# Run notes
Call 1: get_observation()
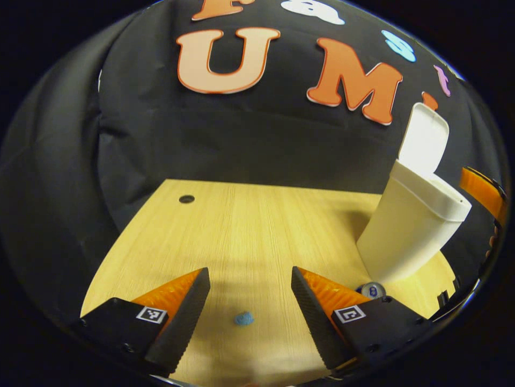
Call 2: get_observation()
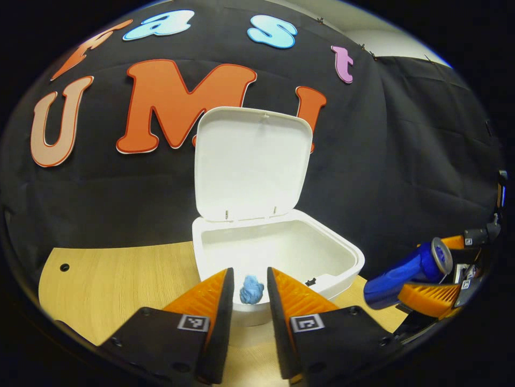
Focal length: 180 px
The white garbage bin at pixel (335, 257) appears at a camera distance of 25 cm.
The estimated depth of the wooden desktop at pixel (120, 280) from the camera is 34 cm.
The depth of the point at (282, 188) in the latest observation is 31 cm.
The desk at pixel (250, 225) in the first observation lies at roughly 40 cm from the camera.
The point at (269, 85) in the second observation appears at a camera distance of 44 cm.
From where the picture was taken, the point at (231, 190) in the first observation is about 53 cm away.
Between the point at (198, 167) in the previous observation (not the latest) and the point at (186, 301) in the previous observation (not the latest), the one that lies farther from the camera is the point at (198, 167) in the previous observation (not the latest).
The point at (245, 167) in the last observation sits 27 cm from the camera.
